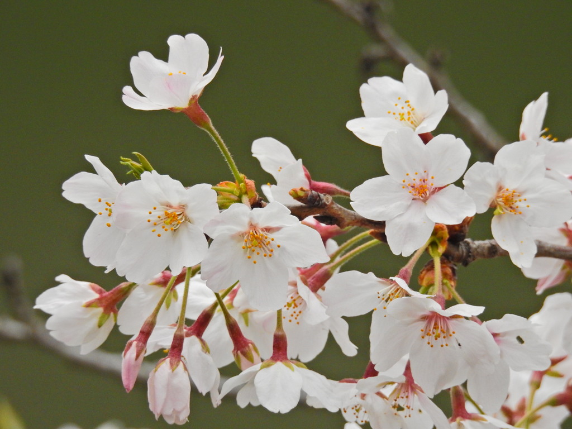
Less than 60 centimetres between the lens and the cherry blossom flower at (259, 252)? yes
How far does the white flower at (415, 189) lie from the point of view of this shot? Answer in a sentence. In this image, the depth of the white flower at (415, 189) is roughly 25.4 centimetres.
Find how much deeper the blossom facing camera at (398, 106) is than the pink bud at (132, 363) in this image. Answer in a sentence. From the viewpoint, the blossom facing camera at (398, 106) is farther than the pink bud at (132, 363) by approximately 4.5 centimetres.
